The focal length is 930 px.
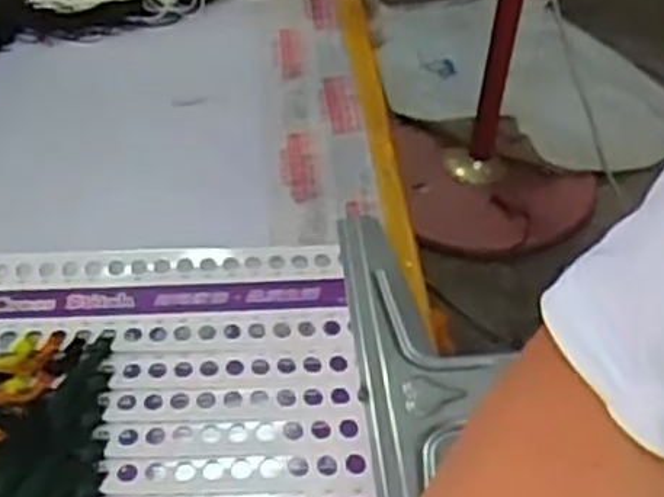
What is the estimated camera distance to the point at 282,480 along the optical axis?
0.424 m

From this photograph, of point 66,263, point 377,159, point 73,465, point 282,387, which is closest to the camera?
point 73,465

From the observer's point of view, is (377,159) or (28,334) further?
(377,159)

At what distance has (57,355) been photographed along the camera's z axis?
47.8 centimetres

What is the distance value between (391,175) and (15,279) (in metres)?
0.249

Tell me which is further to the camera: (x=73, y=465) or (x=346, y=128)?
(x=346, y=128)

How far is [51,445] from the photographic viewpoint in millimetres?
426

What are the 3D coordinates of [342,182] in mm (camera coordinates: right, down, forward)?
(6, -42, 618)

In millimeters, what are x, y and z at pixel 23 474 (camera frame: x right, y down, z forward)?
(-141, 104, 407)

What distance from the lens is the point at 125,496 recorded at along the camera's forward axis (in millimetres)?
414

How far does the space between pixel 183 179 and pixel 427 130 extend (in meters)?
1.220

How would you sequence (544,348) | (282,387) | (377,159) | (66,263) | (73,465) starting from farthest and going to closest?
(377,159) > (66,263) > (282,387) > (73,465) > (544,348)

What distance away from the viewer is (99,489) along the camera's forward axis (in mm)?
414

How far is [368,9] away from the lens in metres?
0.901

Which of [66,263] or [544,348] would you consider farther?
[66,263]

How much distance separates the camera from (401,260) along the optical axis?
561 mm

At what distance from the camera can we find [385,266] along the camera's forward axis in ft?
1.810

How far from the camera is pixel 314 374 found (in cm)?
48.0

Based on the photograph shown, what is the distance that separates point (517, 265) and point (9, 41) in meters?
0.998

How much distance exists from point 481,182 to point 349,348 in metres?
1.248

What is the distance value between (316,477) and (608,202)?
1.417 metres

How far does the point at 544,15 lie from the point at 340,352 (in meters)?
1.861

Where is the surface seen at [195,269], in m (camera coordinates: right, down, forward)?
(-0.081, 0.013, 0.544)
